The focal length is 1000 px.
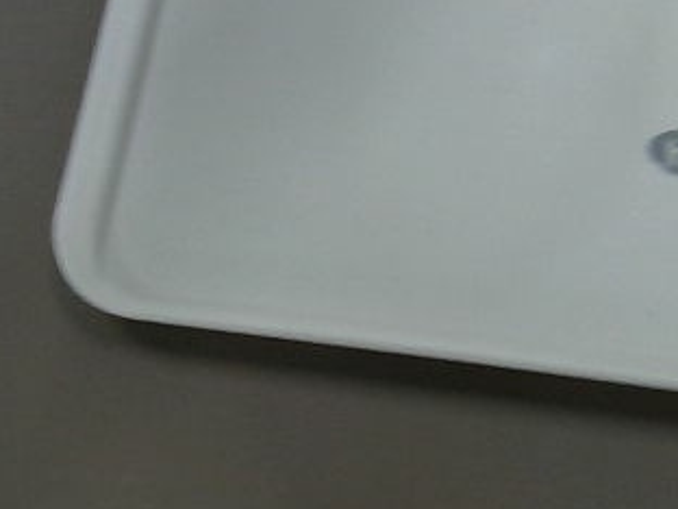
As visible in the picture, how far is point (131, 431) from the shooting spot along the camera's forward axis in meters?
0.32

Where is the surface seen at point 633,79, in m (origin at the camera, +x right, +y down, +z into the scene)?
(0.094, -0.056, 0.334)

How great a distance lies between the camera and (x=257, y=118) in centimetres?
35.3

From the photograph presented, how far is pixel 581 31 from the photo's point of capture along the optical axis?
1.127 ft

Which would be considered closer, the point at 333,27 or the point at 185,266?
the point at 185,266

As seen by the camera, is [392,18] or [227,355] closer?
[227,355]

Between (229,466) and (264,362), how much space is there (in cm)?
3.5

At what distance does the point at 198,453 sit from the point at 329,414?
1.73 inches

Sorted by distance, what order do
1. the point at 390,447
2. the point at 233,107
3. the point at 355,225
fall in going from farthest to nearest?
1. the point at 233,107
2. the point at 355,225
3. the point at 390,447

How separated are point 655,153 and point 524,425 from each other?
0.314ft

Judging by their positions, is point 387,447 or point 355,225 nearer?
point 387,447

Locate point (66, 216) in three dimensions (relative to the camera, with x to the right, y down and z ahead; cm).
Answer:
(-9.4, -1.3, 34.5)

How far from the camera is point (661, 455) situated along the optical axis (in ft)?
0.96

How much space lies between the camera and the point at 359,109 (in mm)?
348

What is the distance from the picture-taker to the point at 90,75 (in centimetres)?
37.3

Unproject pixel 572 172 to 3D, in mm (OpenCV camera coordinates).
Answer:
(74, -25, 326)

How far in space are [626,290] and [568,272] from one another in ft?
0.06

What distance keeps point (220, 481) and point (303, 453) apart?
28 millimetres

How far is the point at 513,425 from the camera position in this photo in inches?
11.88

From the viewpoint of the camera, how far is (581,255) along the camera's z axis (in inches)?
12.44

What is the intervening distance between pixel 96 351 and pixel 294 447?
77 mm

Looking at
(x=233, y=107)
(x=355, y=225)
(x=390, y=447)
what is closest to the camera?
(x=390, y=447)

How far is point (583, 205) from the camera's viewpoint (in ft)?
1.06
